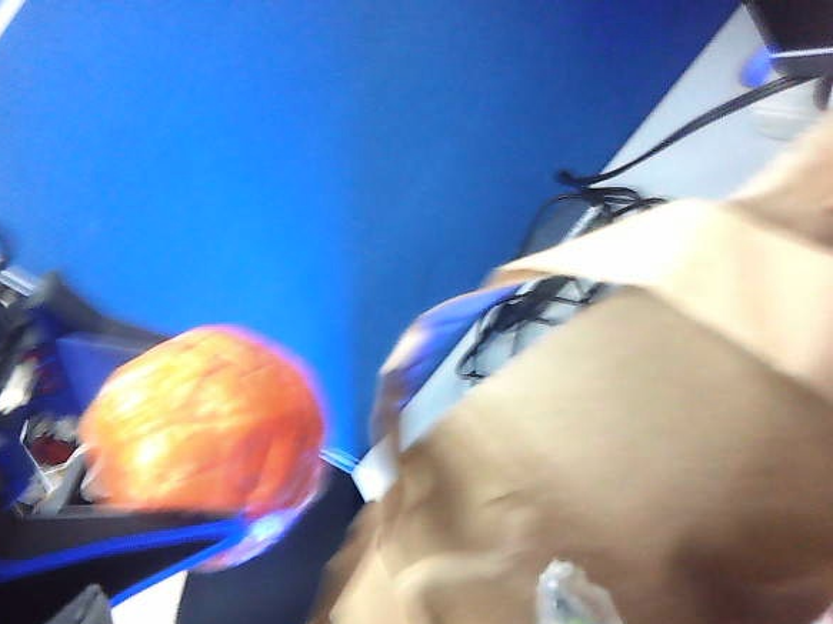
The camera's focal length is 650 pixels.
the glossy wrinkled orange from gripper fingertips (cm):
10.6
